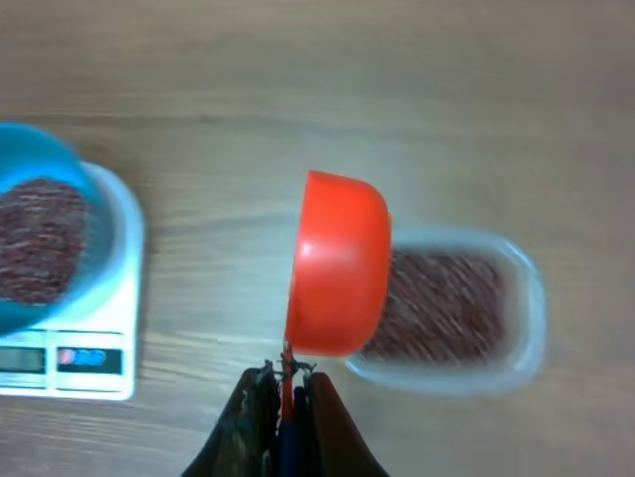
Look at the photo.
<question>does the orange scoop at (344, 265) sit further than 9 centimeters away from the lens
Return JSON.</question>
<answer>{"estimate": true}</answer>
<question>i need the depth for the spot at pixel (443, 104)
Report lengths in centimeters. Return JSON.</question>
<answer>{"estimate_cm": 42.5}</answer>
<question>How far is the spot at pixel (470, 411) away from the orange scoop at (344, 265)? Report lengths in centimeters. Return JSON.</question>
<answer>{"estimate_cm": 33.1}</answer>
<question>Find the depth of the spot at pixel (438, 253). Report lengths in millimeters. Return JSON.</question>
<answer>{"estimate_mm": 375}</answer>
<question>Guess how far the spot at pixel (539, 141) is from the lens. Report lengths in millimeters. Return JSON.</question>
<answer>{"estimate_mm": 418}</answer>
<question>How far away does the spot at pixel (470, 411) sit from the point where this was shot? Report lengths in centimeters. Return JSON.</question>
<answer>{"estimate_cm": 38.8}</answer>
